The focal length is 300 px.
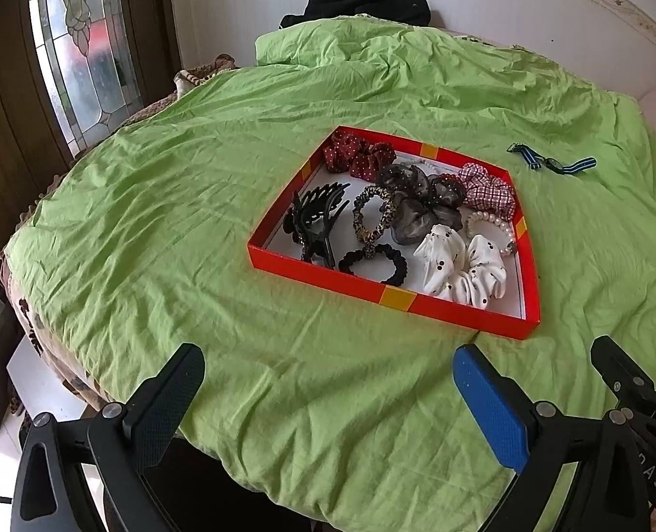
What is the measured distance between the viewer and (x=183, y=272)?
10.05 inches

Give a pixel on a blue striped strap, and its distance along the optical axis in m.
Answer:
(551,163), 0.432 m

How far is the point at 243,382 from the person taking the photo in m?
0.184

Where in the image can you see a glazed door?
(77, 45)

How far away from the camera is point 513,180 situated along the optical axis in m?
0.380

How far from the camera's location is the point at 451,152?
14.80 inches

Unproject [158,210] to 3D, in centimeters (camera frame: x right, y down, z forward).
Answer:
(-20.0, -6.5, 30.5)

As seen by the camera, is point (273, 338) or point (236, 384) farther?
point (273, 338)

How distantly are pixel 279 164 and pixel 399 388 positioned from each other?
0.310 m

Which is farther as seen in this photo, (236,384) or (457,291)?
(457,291)

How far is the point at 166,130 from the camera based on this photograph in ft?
1.457

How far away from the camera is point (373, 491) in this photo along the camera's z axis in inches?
6.13

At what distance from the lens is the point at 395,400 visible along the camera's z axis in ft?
0.607

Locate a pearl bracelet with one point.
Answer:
[493,228]

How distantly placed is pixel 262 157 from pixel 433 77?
1.400 ft

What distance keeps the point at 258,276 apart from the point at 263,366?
0.093 m

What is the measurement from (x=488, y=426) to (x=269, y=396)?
0.143m

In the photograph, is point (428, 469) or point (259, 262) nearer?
point (428, 469)

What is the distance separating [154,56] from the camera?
77.6 centimetres

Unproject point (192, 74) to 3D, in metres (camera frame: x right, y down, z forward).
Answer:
(-0.364, -0.510, 0.609)

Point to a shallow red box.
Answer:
(313,271)

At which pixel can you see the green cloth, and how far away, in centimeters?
(188, 209), 31.4 centimeters

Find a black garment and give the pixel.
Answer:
(371, 7)
